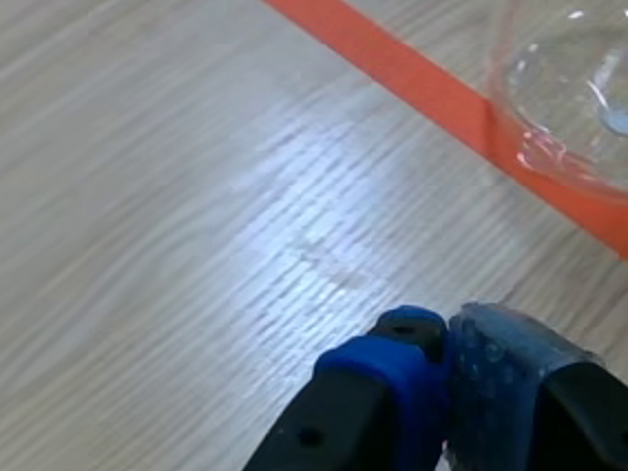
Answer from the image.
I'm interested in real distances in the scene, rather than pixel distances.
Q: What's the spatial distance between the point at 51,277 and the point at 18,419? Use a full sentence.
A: A straight line from the point at 51,277 to the point at 18,419 would be 4.4 cm long.
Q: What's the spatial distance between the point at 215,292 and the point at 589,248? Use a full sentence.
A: A straight line from the point at 215,292 to the point at 589,248 would be 11.3 cm long.
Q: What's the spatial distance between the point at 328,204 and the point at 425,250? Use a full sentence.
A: A straight line from the point at 328,204 to the point at 425,250 would be 3.4 cm long.
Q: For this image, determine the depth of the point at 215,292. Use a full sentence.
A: Seen from the camera, the point at 215,292 lies at a depth of 25.5 cm.
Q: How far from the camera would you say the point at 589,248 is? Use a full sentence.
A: Measured from the camera, the point at 589,248 is 25.9 cm away.
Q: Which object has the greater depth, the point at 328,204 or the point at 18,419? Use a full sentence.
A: In terms of distance to the camera, between the point at 328,204 and the point at 18,419 the larger belongs to the point at 328,204.
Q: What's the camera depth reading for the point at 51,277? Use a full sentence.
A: The distance between the camera and the point at 51,277 comes out to 26.0 cm.
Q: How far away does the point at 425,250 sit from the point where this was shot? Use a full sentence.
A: The distance between the camera and the point at 425,250 comes out to 26.1 cm.
